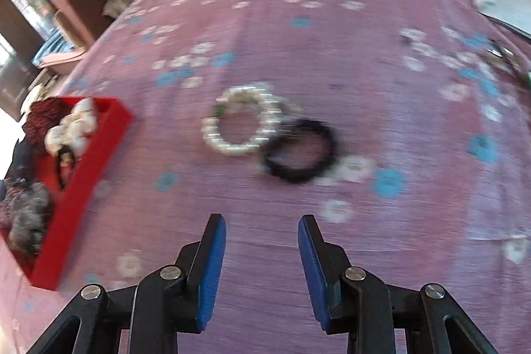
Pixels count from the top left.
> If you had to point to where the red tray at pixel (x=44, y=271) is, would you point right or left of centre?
Left.
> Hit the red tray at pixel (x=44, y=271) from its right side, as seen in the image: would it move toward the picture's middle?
No.
